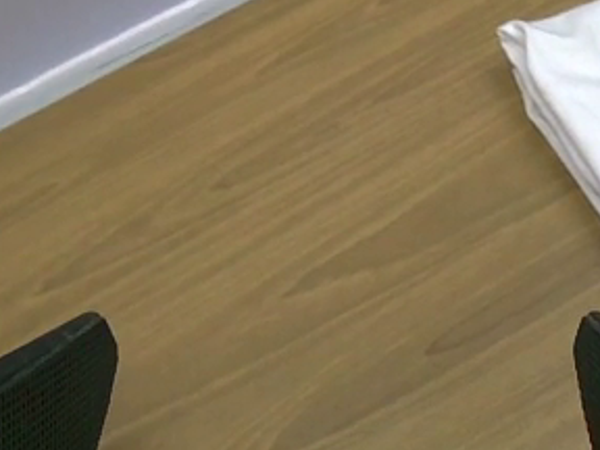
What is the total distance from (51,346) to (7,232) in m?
0.43

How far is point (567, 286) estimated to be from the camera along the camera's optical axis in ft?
1.37

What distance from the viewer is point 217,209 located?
0.50 metres

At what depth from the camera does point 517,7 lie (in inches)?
20.79

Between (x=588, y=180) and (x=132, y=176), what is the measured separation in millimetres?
283

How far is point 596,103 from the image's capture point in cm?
44.6

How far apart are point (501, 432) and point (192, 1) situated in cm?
39.0

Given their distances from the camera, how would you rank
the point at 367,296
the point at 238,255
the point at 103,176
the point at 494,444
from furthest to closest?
the point at 103,176 > the point at 238,255 > the point at 367,296 > the point at 494,444

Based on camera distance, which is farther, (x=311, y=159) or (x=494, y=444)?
(x=311, y=159)

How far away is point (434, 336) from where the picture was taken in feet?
1.39

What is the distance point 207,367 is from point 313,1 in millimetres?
276

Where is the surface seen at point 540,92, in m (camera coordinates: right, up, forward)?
(0.139, 0.076, 0.460)

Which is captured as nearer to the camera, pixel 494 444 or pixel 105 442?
pixel 494 444

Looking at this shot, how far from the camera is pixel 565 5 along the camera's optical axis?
1.702 ft

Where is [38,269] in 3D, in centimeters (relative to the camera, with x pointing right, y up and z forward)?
(-15.9, -2.8, 51.3)

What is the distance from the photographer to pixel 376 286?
447 millimetres

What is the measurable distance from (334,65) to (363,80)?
0.03m

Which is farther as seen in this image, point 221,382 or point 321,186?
point 321,186

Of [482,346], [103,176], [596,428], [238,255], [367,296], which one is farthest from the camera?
[103,176]

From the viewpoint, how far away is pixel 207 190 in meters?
0.51

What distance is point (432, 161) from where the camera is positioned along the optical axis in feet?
1.58

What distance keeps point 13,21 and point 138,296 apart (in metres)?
0.23

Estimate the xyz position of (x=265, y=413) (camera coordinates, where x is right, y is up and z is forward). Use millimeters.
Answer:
(-17, -98, 424)
